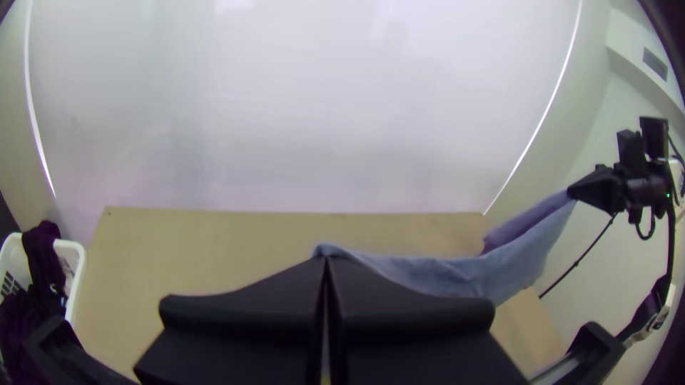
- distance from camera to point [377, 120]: 60.4 cm.
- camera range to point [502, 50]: 51.0 cm.
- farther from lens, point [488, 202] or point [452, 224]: Point [488, 202].
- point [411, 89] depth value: 56.2 cm.
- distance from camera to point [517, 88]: 61.1 cm.
